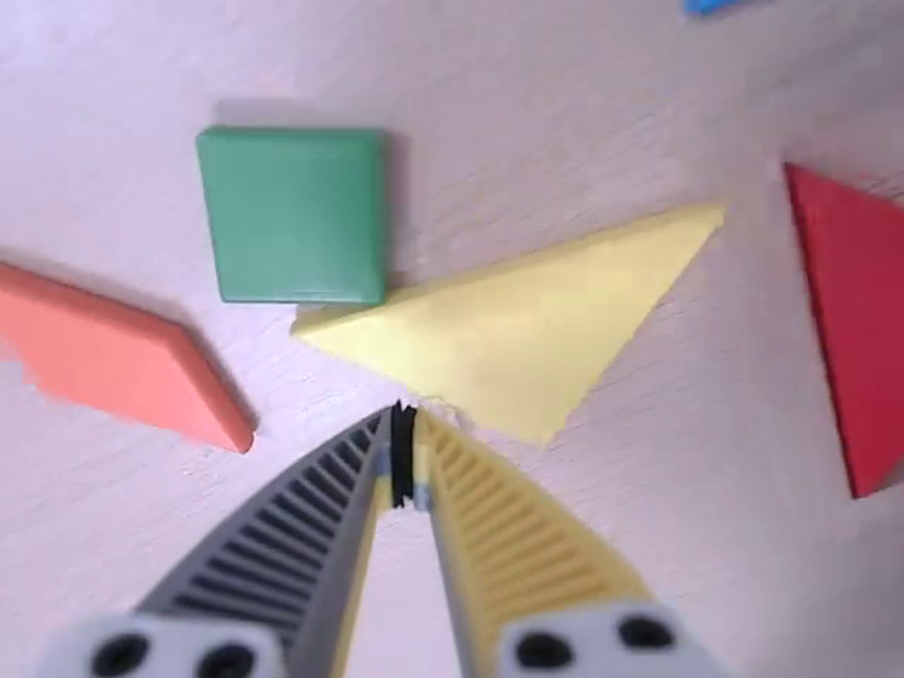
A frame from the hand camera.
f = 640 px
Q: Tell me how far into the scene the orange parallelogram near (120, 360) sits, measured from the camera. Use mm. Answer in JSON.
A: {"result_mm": 139}
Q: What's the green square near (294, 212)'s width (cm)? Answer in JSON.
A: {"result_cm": 3.5}
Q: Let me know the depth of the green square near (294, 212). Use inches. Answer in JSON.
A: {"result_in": 4.9}
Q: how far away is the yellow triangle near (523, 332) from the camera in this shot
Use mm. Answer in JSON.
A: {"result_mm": 145}
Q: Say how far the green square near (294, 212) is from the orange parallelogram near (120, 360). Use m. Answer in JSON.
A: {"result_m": 0.052}
